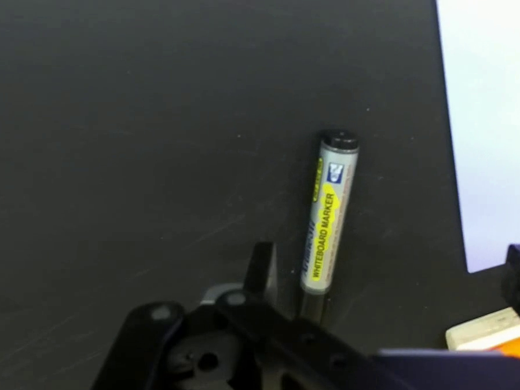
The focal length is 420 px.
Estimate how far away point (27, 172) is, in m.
0.209
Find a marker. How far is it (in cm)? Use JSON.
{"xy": [340, 146], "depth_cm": 20.1}
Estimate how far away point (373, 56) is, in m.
0.200
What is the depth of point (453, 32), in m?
0.199
